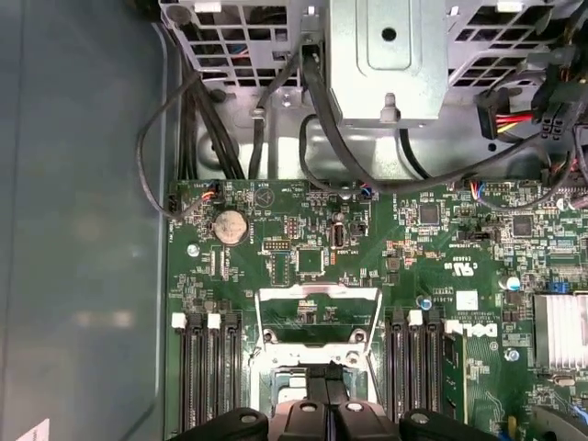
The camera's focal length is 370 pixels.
<question>Find out if point (x=231, y=377) is farther than 40 centimetres from the camera
a. Yes
b. No</question>
<answer>b. No</answer>
<question>Find out if point (x=379, y=231) is farther than 40 centimetres from the camera
a. No
b. Yes</question>
<answer>a. No</answer>
<question>Find out if point (x=277, y=31) is farther than 11 centimetres from the camera
a. Yes
b. No</question>
<answer>a. Yes</answer>
<question>Find out if point (x=236, y=183) is farther than 10 centimetres from the camera
a. Yes
b. No</question>
<answer>a. Yes</answer>
<question>Find out if point (x=524, y=61) is farther than 10 centimetres from the camera
a. No
b. Yes</question>
<answer>b. Yes</answer>
<question>Find out if point (x=525, y=385) is farther than 30 centimetres from the camera
a. No
b. Yes</question>
<answer>a. No</answer>
<question>Quick sanity check: point (x=136, y=288) more than 30 centimetres out from the camera?
a. No
b. Yes</question>
<answer>a. No</answer>
<question>Not the pixel distance, the real one: how far is point (x=236, y=183) from point (x=136, y=288)?
a. 70.1 centimetres
b. 8.5 centimetres
c. 34.7 centimetres
d. 17.2 centimetres</question>
<answer>b. 8.5 centimetres</answer>
